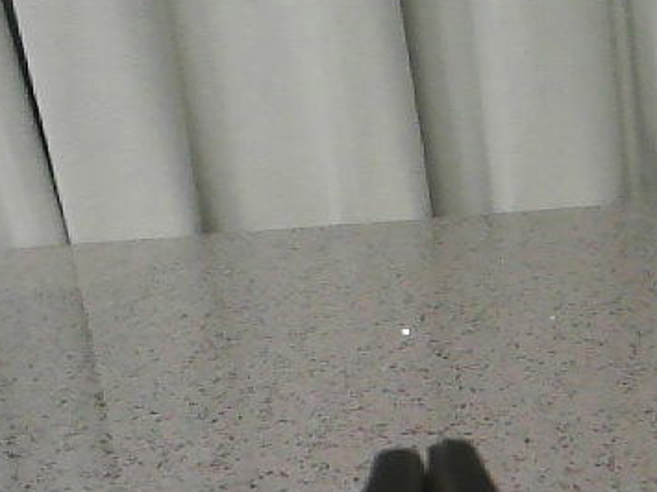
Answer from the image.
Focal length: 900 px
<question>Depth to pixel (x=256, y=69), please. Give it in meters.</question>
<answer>0.654 m.</answer>
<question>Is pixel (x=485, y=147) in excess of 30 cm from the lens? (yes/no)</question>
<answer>Yes.</answer>
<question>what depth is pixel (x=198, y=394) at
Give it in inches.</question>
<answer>16.2 in.</answer>
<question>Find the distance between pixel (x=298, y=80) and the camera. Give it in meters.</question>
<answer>0.641 m.</answer>
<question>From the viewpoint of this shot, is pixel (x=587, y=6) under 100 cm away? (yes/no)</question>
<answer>Yes.</answer>
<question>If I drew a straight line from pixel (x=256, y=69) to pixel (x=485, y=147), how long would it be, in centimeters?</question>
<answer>17.2 cm.</answer>
